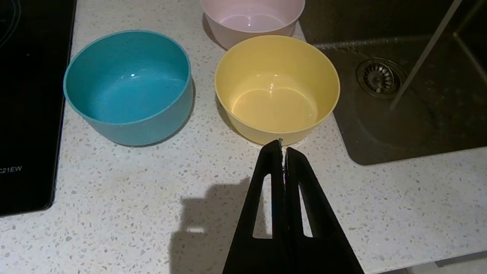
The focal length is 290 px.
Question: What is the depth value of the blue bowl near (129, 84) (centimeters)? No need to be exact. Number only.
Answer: 33

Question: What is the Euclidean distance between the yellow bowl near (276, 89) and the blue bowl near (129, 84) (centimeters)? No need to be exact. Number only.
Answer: 17

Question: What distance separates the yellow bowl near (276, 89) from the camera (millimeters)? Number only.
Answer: 340

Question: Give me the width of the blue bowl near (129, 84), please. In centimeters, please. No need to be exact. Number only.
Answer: 12

